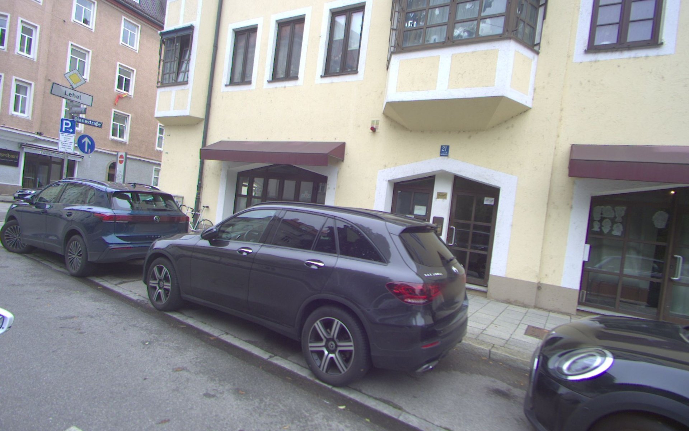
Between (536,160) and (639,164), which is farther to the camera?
(536,160)

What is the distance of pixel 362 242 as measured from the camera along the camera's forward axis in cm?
359

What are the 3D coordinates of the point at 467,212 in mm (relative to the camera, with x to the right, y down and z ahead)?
(3657, -383, 10643)

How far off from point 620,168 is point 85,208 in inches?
362

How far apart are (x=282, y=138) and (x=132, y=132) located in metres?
22.7

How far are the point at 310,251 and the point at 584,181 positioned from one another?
6.20 metres

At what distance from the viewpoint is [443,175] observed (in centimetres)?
855

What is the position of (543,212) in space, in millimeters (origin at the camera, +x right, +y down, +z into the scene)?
(4043, -247, 7236)

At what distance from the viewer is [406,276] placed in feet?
10.0

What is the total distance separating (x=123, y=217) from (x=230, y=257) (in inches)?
122

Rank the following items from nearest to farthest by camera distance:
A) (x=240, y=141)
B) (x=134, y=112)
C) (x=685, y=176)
1. (x=685, y=176)
2. (x=240, y=141)
3. (x=134, y=112)

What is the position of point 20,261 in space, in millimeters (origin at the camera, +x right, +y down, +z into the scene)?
(-6160, 664, 6708)

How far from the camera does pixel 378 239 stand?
3317mm

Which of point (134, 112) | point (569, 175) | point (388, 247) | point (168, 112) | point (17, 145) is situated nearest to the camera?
point (388, 247)

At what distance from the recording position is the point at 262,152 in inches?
392

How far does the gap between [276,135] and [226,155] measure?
1594 mm

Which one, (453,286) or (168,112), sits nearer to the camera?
(453,286)

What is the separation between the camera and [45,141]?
22835 millimetres

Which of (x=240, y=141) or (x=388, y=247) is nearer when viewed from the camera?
(x=388, y=247)

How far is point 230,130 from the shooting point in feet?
38.6

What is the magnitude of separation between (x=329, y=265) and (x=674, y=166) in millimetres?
6034

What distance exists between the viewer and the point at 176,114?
41.2 ft

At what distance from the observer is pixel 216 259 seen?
417 cm
